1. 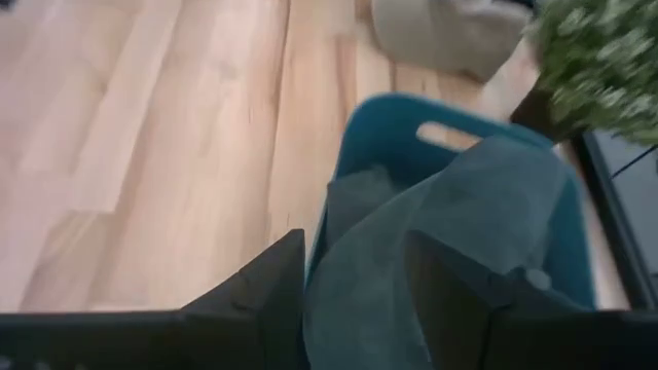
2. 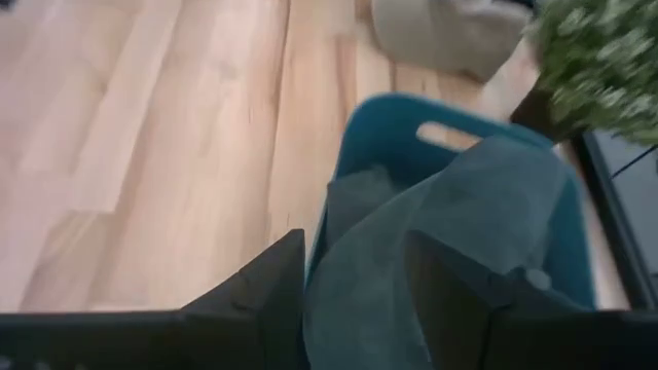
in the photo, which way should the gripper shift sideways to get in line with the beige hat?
right
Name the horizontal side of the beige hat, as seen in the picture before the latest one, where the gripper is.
left
